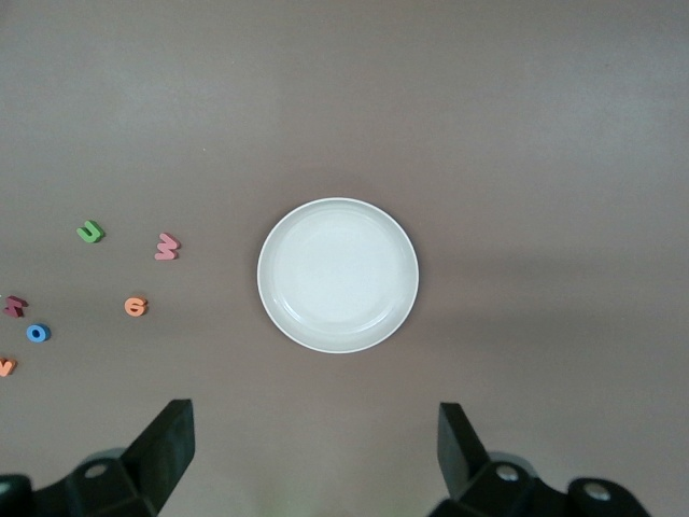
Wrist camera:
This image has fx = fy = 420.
deeper of the spot at pixel [593, 112] and the spot at pixel [409, 453] ... The spot at pixel [409, 453].
depth to the spot at pixel [163, 270] ... 21 in.
shallower of the spot at pixel [379, 472] and the spot at pixel [446, 171] ... The spot at pixel [446, 171].
real distance the spot at pixel [593, 112] to the spot at pixel [163, 270] ... 22 in.
lens-to-spot at pixel [396, 235] distance ... 20 in.
camera range to the spot at pixel [453, 393] ... 23 in.
the spot at pixel [453, 393]–the spot at pixel [409, 453] distance ... 4 in.
